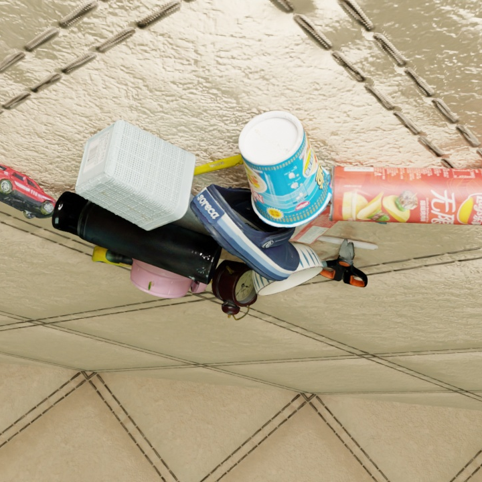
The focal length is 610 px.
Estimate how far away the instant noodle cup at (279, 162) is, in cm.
68.5
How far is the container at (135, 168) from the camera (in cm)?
73.8
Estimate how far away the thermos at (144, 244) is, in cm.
90.0
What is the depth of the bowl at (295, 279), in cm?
100.1
